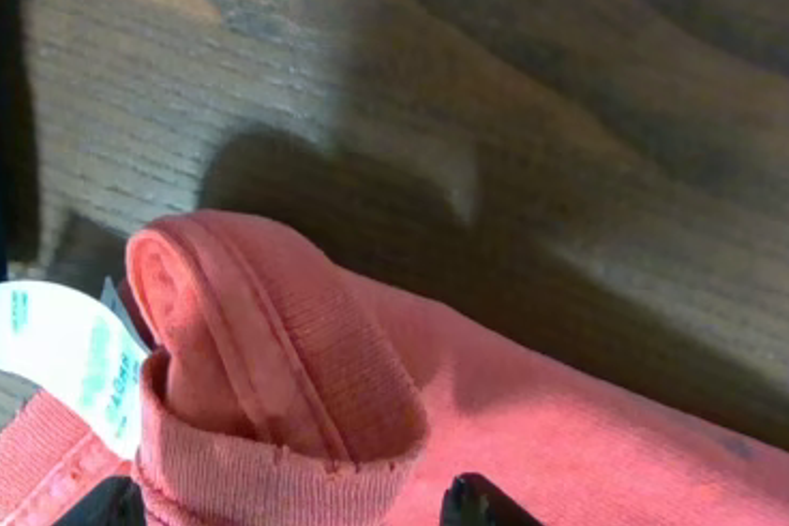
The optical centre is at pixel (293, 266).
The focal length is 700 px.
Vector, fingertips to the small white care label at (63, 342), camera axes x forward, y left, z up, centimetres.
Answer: 4.0, 4.4, 1.9
